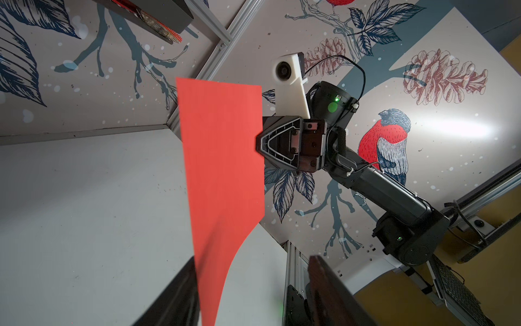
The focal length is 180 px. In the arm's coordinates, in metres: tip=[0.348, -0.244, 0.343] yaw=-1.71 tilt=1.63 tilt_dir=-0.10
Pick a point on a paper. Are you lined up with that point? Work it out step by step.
Paper: pixel (223, 155)
Spot straight below the gripper: (219, 298)
Error right in the picture ≈ -0.042 m (measured in the arm's xy plane; from this camera angle, the point appears right of the landing spot)
Error up in the picture ≈ 0.040 m
Picture right, in the arm's axes = (cos(yaw), sin(yaw)) = (cos(-1.71), sin(-1.71)) = (-0.139, -0.990)
Picture up, in the arm's axes = (-sin(yaw), cos(yaw)) = (0.990, -0.139)
Move = error right * picture right + error up * picture up = -0.042 * (-0.139, -0.990) + 0.040 * (0.990, -0.139) = (0.045, 0.036) m
Goal = tip + move = (0.348, -0.244) + (0.045, 0.036) = (0.393, -0.208) m
Distance to move = sqrt(0.045^2 + 0.036^2) = 0.058 m
Lined up (within 0.02 m)? 0.058 >= 0.02, so no
